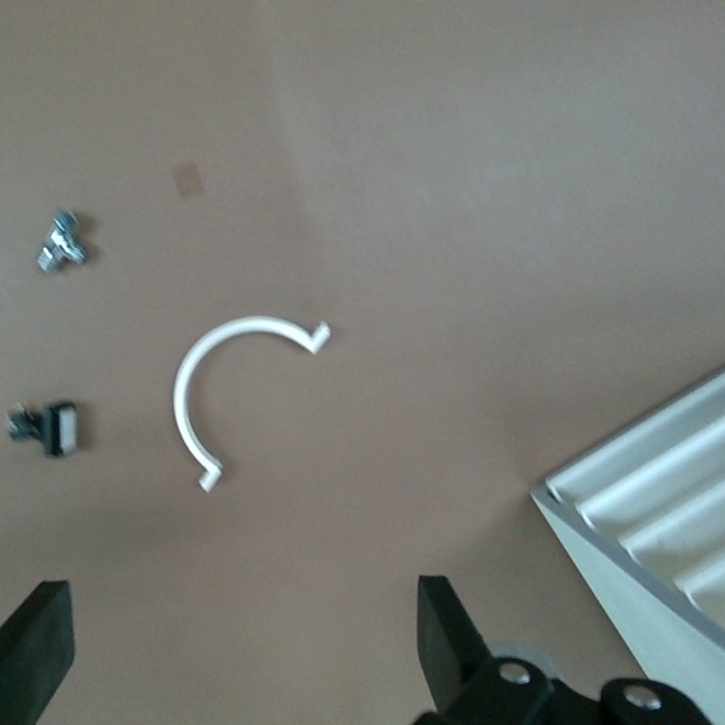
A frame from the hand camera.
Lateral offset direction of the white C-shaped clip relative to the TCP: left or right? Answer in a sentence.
For alignment with the white C-shaped clip, the direction of travel is left.

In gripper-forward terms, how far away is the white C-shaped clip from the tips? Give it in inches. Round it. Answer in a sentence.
To be level with the white C-shaped clip, the gripper must still advance 16in.

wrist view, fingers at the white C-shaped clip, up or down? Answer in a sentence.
Going by the hand-eye camera, the hand must shift toward the white C-shaped clip up.

